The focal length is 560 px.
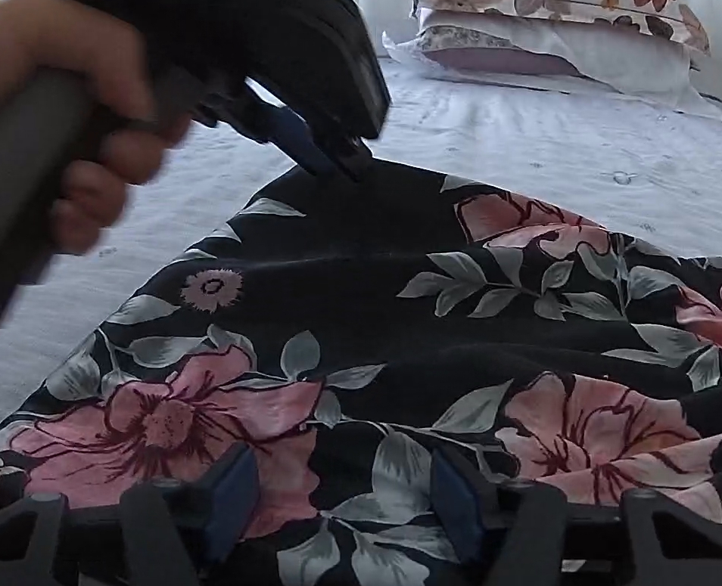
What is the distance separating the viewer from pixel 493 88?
3.742ft

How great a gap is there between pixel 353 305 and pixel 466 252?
59 mm

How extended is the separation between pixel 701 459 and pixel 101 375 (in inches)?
8.19

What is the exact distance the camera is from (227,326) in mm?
230

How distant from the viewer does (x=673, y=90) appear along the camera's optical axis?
111.2 centimetres

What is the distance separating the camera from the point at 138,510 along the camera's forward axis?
0.08m

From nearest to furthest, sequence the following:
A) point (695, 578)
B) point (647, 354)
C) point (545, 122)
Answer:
point (695, 578)
point (647, 354)
point (545, 122)

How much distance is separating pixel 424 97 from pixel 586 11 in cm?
50.2

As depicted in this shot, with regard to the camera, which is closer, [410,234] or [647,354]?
[647,354]

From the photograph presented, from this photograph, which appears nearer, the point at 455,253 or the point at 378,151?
the point at 455,253

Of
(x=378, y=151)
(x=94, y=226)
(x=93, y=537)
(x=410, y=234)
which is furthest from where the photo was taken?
(x=378, y=151)

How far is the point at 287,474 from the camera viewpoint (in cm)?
16.2

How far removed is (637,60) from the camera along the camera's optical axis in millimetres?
1114

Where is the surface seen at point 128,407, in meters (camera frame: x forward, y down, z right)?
(0.179, 0.039, -0.079)

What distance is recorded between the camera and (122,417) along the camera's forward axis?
17.6cm

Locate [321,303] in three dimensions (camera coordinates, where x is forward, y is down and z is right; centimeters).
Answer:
(24.5, 0.5, -1.7)

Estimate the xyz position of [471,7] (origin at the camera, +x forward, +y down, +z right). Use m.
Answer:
(1.151, -0.648, 0.251)

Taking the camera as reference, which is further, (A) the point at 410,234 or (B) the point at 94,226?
(A) the point at 410,234

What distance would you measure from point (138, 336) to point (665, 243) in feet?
1.11

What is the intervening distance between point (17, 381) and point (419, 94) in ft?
3.04

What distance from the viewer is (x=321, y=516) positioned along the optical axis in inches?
5.77

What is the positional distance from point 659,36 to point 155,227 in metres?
1.21

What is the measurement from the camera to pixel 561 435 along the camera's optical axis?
0.589 ft
